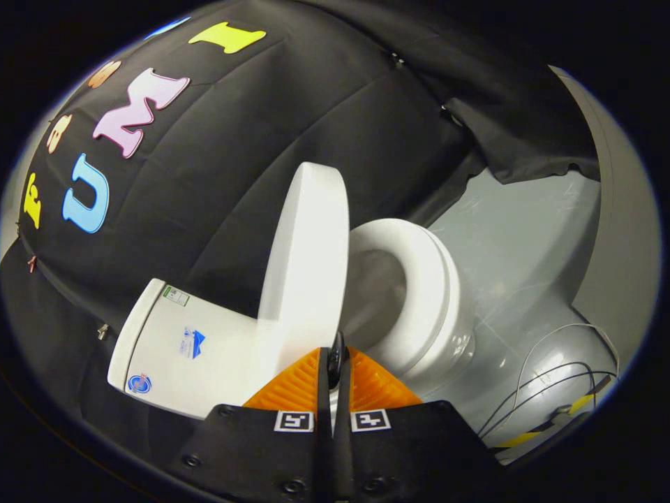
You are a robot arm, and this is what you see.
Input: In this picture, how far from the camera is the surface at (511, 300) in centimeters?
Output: 57.2 centimetres.
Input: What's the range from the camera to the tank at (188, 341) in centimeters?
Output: 38.0 centimetres.
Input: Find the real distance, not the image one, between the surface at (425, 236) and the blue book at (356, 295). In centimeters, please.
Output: There isn't a blue book in this view.
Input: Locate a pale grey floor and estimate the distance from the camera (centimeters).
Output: (523, 251), 63.6 centimetres
